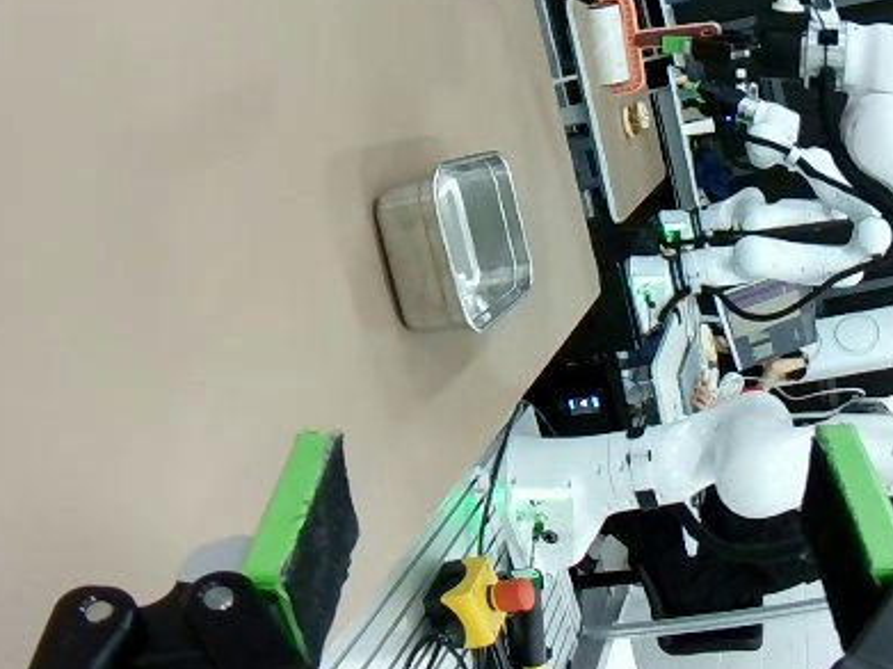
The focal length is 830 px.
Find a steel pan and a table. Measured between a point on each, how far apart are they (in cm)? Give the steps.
Steel pan: at (457, 243), depth ≈ 60.5 cm
Table: at (69, 113), depth ≈ 31.8 cm
Difference in the image plane ≈ 15.2 cm
Depth difference = 60.5 - 31.8 = 28.7 cm
Straight-line distance = sqrt(difference in the image plane^2 + depth difference^2) = sqrt(15.2^2 + 28.7^2) = 32.5 cm
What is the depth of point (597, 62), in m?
1.056
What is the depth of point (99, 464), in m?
0.295
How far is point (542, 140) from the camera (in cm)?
108.5
